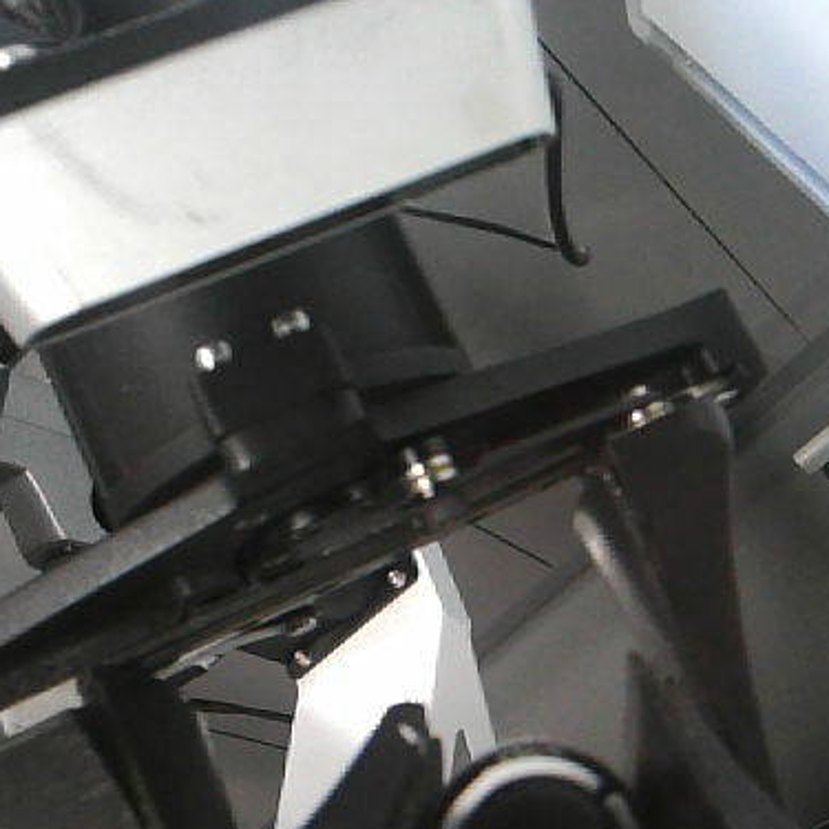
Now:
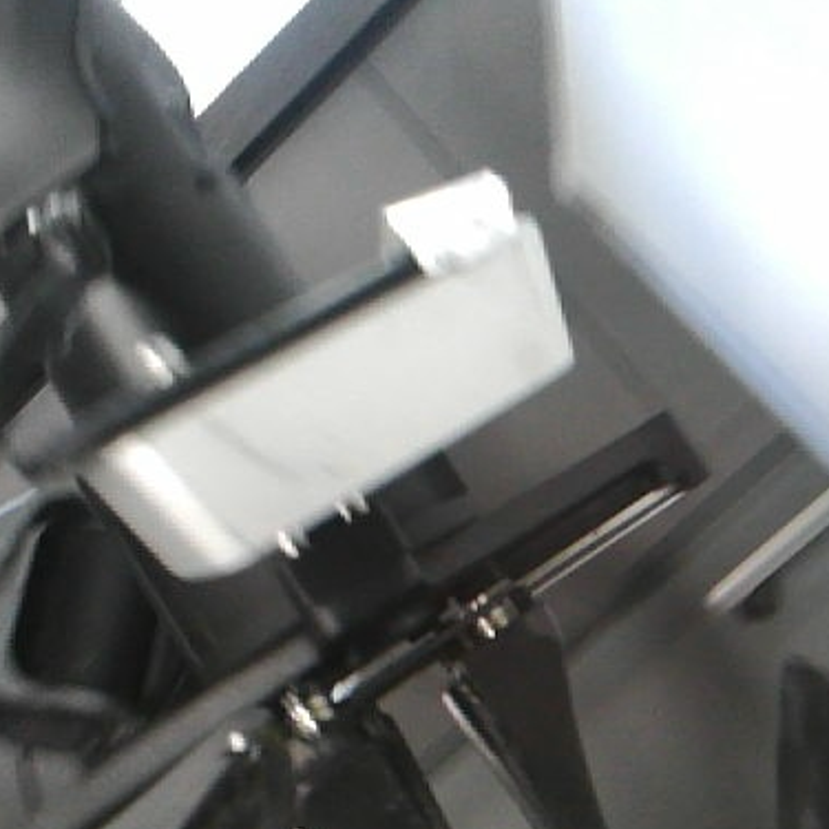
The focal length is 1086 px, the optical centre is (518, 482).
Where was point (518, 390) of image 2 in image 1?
moved
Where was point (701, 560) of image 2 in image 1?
[790, 419]
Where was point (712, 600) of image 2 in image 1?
[800, 459]
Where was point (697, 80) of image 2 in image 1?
out of view
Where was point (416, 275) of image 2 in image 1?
moved
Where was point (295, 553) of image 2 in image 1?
moved
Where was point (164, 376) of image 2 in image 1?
moved
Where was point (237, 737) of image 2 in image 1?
on the gripper
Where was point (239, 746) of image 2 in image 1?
on the gripper
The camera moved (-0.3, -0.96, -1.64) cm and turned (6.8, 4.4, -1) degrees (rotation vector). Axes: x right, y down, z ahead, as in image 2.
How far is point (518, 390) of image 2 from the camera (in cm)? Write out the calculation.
Match in image 1: it moved, so can't triangulate
Depth by eye ≈ 17.4 cm
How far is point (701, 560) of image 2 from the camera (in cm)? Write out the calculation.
Match in image 1: (790, 419)
Lens distortion: small
Without the rotation = (790, 419) rotated by (-6.8, -4.4, 1) degrees = (703, 552)
Disparity in y = 552 - 560 = -8 px, too small to triangulate
Depth by eye ≈ 132.3 cm
